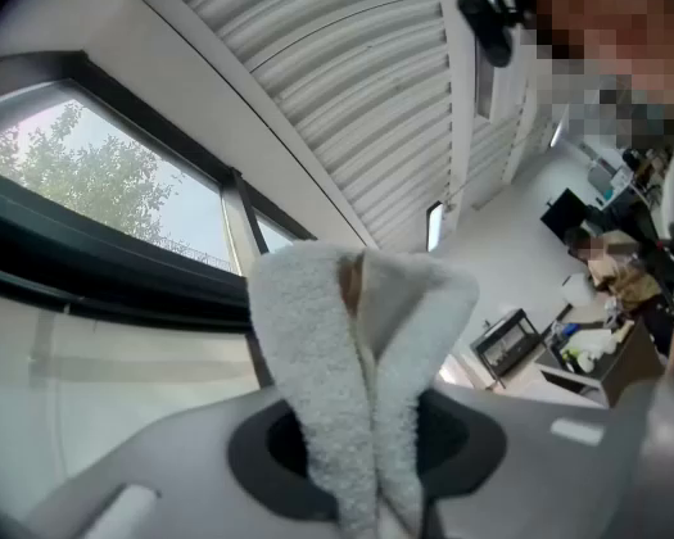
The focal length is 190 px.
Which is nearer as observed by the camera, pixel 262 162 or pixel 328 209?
pixel 262 162

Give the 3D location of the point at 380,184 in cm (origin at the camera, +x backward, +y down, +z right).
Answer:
(-162.0, -76.3, 37.8)

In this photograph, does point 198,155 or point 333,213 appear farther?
point 333,213

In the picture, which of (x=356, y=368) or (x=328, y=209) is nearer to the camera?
(x=356, y=368)

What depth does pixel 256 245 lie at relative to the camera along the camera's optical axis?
22.95 inches

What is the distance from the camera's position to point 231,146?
0.798 m

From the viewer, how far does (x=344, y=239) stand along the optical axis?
1752 millimetres

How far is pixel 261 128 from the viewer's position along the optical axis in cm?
81.4

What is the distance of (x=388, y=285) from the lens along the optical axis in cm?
8.2

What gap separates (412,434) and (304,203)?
133.6 centimetres

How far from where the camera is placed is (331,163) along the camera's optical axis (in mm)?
1289

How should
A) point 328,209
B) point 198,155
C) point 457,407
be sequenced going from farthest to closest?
point 328,209 → point 198,155 → point 457,407

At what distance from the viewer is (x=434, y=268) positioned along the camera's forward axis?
82mm

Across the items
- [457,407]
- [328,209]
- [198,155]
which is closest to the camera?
[457,407]

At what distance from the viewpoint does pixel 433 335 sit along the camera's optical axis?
0.234 feet

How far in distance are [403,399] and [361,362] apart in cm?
2.4

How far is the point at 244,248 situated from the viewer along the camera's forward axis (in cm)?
60.7

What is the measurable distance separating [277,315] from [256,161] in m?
1.104

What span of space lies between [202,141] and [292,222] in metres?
0.711

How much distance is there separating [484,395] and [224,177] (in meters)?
1.135

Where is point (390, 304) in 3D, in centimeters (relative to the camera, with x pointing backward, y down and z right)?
(-8.1, 1.5, 2.3)

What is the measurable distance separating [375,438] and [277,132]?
1.169m

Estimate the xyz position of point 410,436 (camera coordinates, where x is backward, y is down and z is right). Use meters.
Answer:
(-0.062, 0.071, 0.030)
